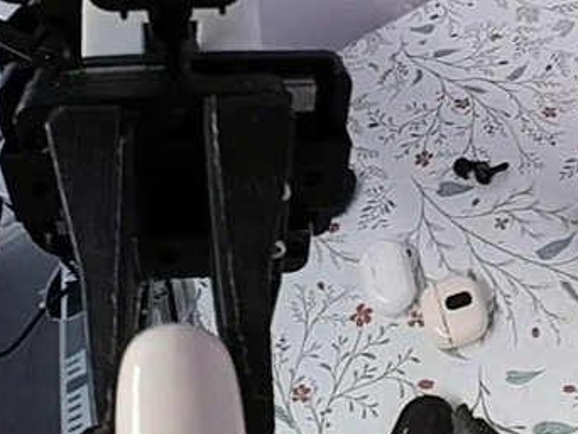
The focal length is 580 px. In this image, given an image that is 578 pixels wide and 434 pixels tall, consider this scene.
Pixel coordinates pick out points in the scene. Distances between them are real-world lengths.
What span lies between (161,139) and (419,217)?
36.6cm

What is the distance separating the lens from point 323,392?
1.384ft

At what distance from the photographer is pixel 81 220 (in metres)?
0.120

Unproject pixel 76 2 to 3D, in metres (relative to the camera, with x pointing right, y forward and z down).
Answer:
(-0.082, 0.201, -0.081)

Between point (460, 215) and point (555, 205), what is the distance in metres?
0.080

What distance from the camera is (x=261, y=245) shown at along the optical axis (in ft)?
0.403

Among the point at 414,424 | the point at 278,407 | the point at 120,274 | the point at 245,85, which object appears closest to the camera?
the point at 120,274

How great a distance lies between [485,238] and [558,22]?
11.15 inches

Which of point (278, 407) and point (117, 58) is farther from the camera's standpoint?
point (278, 407)

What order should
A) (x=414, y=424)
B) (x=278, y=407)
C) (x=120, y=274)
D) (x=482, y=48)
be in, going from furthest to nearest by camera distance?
(x=482, y=48)
(x=278, y=407)
(x=414, y=424)
(x=120, y=274)

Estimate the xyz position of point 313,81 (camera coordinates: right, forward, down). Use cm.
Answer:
(0.7, 16.1, -3.8)

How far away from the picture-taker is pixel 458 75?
569mm

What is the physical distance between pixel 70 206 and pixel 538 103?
481 millimetres

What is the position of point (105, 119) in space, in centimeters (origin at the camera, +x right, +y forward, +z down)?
(-4.5, 13.4, -2.3)

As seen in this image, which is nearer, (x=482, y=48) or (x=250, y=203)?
(x=250, y=203)

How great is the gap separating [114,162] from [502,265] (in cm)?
35.8

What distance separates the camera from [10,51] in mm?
257

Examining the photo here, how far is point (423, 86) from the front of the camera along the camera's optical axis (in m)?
0.584

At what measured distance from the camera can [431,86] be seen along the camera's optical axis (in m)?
0.577

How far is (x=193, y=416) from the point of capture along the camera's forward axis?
85 mm

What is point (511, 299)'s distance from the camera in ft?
1.312

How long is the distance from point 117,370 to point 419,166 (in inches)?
17.64

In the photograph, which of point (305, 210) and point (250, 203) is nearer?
point (250, 203)
